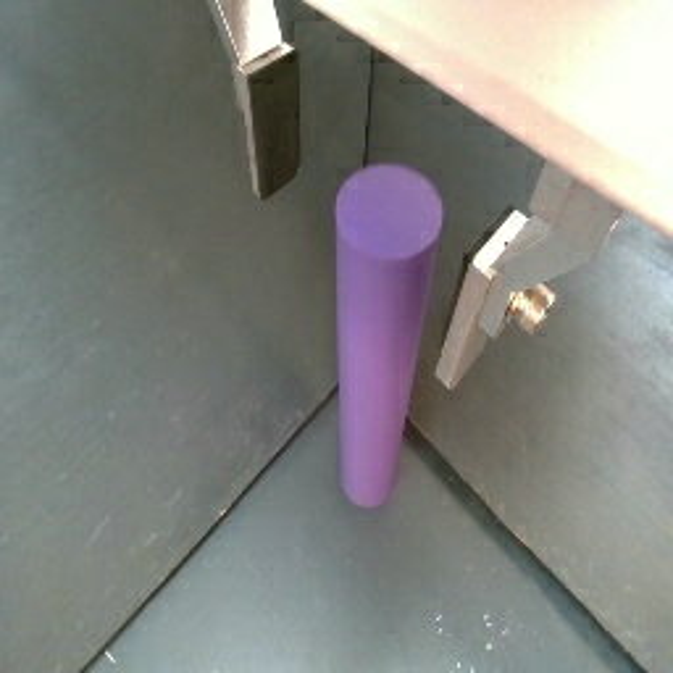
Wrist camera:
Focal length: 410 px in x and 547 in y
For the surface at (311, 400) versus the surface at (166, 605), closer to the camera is the surface at (166, 605).
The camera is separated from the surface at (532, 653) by 0.200 metres.
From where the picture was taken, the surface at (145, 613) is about 0.211 metres away.
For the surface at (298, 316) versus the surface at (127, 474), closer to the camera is the surface at (127, 474).
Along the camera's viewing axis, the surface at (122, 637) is 0.207 metres out.
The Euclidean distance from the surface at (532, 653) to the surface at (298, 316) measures 0.178 metres.
